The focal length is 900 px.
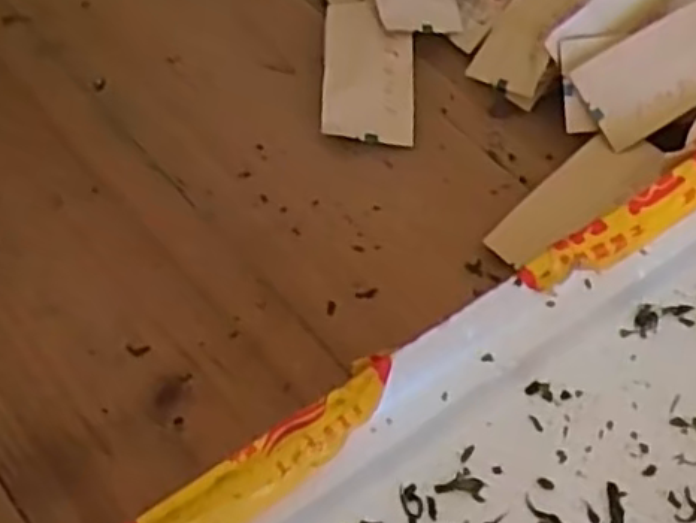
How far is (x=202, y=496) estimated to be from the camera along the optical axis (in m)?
0.350

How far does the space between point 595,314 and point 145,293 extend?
0.228 m

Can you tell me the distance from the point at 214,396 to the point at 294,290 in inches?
2.70

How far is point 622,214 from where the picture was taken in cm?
41.7

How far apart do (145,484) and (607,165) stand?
11.44 inches

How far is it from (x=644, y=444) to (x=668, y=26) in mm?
244

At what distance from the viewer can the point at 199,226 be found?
0.497 metres

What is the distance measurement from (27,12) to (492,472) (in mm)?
429

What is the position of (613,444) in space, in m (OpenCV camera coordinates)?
(0.118, 0.081, 0.385)

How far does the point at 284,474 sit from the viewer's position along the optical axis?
13.78 inches

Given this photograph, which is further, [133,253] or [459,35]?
[459,35]

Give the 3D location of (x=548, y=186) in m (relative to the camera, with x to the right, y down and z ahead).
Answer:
(0.111, -0.041, 0.486)

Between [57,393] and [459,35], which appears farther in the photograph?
[459,35]

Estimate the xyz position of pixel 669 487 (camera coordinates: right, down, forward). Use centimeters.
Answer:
(13.9, 9.8, 37.2)

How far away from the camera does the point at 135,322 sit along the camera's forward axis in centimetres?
46.2

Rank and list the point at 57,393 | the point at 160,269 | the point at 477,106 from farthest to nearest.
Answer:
the point at 477,106 → the point at 160,269 → the point at 57,393

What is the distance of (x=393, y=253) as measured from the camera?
47.7 cm

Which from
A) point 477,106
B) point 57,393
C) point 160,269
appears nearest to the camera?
point 57,393

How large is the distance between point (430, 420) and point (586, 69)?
23.1 cm

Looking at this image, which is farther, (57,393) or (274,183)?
(274,183)

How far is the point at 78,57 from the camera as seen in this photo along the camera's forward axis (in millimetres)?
580

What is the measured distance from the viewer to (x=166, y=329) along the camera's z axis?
1.501ft

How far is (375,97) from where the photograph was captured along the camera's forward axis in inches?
20.84
